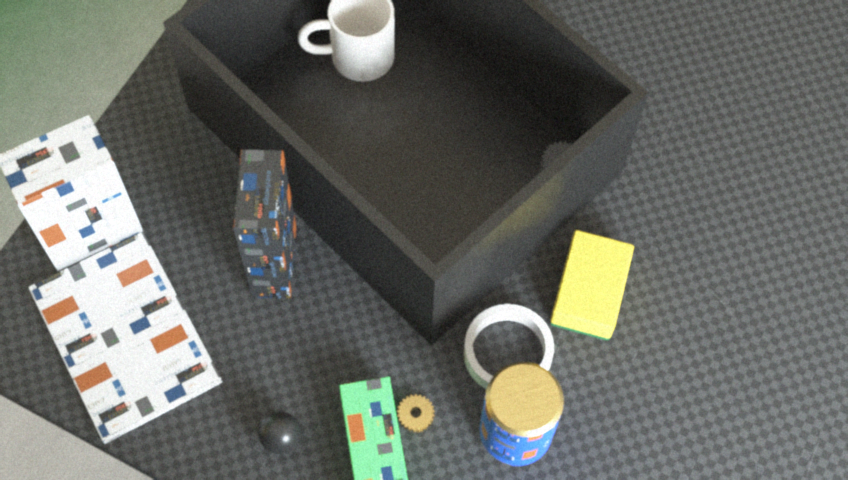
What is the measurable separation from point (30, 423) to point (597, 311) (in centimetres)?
100.2

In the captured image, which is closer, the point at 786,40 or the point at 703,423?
the point at 703,423

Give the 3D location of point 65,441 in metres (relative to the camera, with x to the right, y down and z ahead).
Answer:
(-0.539, 0.303, 1.908)

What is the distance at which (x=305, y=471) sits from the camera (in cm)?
127.7

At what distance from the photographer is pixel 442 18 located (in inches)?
58.59

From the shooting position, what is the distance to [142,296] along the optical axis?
1.344 meters

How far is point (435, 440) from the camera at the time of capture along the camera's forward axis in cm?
129.2

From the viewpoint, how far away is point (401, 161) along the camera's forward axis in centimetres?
142.6

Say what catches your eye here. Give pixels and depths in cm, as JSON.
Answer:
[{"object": "box", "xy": [70, 192], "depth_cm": 125.2}, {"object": "can", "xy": [520, 413], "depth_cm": 119.1}]

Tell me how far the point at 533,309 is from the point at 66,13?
124.9 cm

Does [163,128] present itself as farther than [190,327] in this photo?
Yes

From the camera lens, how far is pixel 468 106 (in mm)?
1458

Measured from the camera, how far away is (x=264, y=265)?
1278mm

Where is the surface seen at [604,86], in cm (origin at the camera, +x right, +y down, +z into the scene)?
(18.6, -15.8, 130.9)

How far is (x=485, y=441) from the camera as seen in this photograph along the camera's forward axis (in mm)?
1268

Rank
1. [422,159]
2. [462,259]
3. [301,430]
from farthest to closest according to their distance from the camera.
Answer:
1. [422,159]
2. [301,430]
3. [462,259]

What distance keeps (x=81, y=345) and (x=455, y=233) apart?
0.413m

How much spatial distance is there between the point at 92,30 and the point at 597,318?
126.8 centimetres
